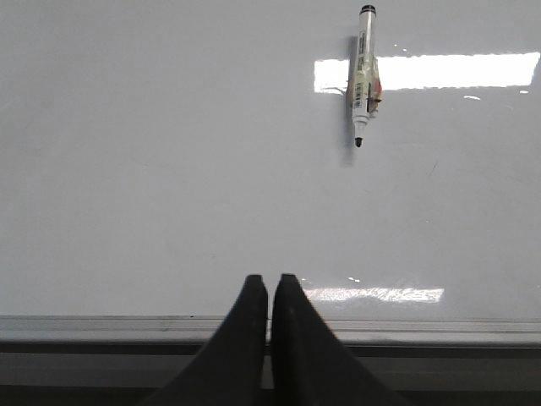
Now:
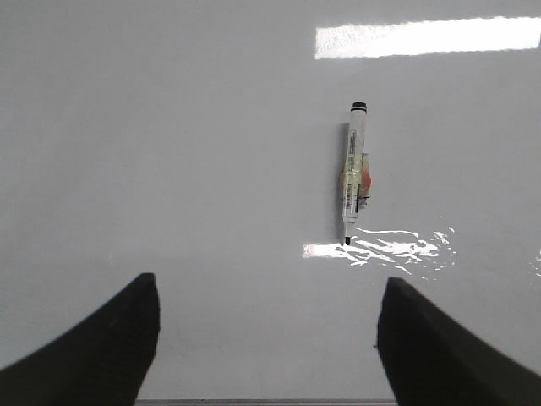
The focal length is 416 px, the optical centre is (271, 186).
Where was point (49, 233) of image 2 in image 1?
[33, 137]
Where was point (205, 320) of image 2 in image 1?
[201, 228]
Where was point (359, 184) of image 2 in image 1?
[370, 84]
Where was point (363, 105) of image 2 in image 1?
[373, 8]
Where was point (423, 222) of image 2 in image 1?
[439, 131]
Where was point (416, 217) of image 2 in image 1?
[431, 126]
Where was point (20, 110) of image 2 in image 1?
[16, 21]
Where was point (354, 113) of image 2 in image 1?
[363, 15]
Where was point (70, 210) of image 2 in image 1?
[58, 114]
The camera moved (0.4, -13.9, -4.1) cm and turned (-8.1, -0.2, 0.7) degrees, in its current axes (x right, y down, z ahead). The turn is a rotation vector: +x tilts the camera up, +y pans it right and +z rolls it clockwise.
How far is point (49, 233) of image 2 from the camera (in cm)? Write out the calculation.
Same point in image 1: (33, 137)
Lens distortion: small
Without the rotation = (33, 137) rotated by (8.1, 0.2, -0.7) degrees = (28, 79)
Shift in y = 79 - 233 = -154 px
Pixels from centre = 79 - 186 = -107 px
Depth = (focal length × move down - pixels from centre × move ahead) / shift = (416 × (-13.9) - (-107) × (-4.1)) / (-154) = (-5782.4 - 438.7) / (-154) = -6221.1 / (-154) = 40.4 cm
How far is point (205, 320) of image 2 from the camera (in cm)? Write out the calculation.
Same point in image 1: (201, 228)
Lens distortion: small
Without the rotation = (201, 228) rotated by (8.1, 0.2, -0.7) degrees = (203, 170)
Shift in y = 170 - 320 = -150 px
Pixels from centre = 170 - 186 = -16 px
Depth = (focal length × move down - pixels from centre × move ahead) / shift = (416 × (-13.9) - (-16) × (-4.1)) / (-150) = (-5782.4 - 65.6) / (-150) = -5848 / (-150) = 39.0 cm
